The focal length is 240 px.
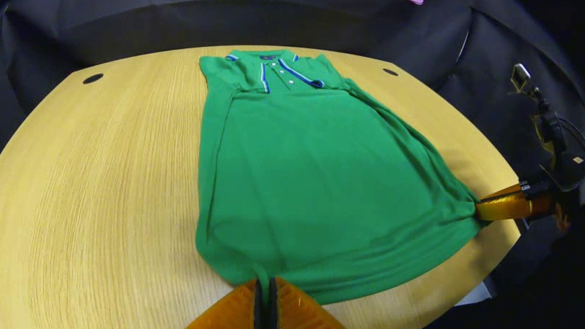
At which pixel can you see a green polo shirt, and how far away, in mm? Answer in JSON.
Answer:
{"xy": [307, 172], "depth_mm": 229}

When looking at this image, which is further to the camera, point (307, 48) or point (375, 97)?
point (307, 48)

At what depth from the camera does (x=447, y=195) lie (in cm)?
24.1

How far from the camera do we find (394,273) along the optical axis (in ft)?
0.533

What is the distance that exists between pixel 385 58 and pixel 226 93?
65.1 centimetres

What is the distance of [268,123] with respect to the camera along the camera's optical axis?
27.8 centimetres

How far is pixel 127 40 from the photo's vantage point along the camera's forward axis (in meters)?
0.416

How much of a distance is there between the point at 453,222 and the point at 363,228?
0.127 metres

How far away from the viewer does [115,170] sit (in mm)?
189

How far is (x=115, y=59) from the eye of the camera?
445 millimetres

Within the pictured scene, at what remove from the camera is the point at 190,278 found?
0.133 m

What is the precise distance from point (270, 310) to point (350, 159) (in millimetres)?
199

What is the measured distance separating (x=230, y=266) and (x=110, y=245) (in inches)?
4.13

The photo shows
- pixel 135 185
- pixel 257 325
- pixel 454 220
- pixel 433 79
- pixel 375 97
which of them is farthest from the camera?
pixel 433 79

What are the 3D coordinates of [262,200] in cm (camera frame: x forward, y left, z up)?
(19.5, 2.6, -3.5)

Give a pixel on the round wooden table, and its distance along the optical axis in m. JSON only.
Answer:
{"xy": [83, 201], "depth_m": 0.152}

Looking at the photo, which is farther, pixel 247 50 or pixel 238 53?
pixel 247 50

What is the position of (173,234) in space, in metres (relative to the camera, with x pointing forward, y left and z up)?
(0.156, 0.093, -0.061)

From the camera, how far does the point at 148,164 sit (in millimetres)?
203
